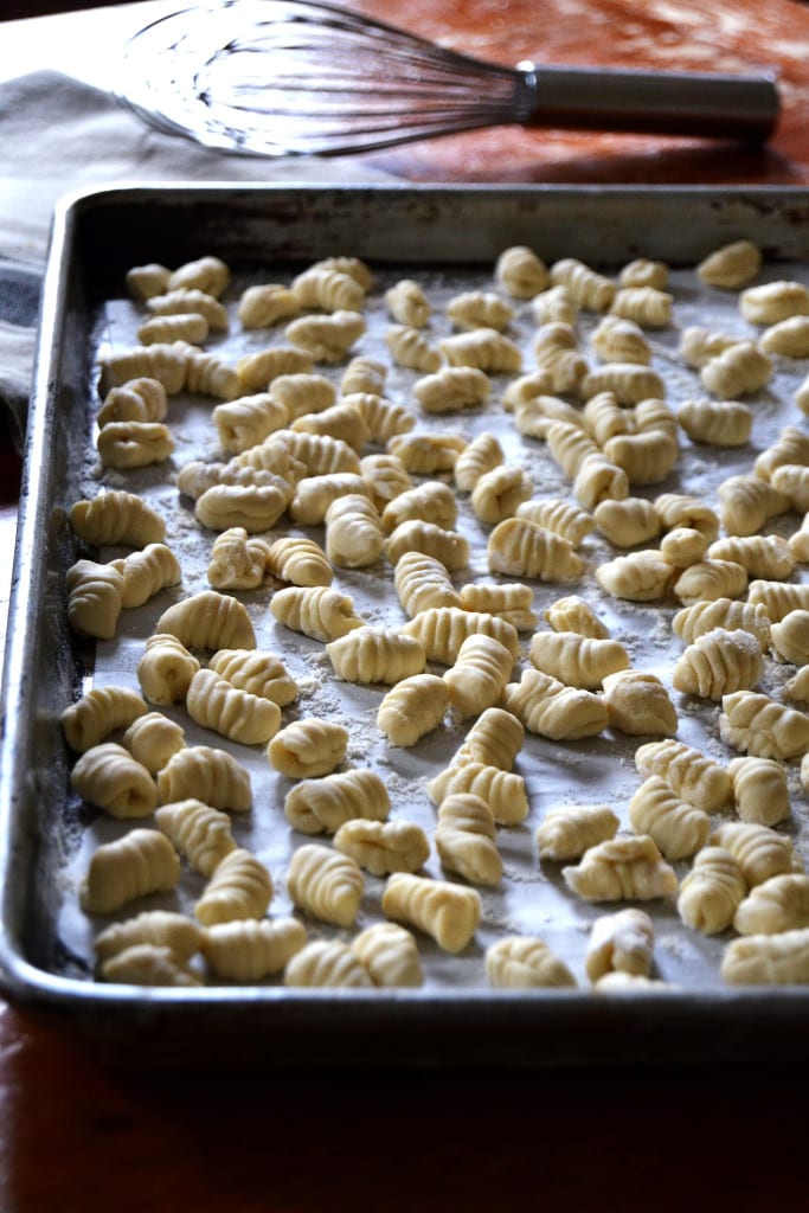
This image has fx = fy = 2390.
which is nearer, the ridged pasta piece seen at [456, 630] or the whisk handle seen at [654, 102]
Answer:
ridged pasta piece
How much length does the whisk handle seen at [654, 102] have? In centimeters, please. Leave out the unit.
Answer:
9.9
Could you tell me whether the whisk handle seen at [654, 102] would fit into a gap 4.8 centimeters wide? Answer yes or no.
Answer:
Yes
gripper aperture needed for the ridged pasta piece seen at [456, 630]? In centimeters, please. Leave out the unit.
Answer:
1.7
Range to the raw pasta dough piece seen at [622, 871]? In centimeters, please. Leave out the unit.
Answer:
62.2
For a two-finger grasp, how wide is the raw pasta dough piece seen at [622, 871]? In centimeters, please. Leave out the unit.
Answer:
1.6
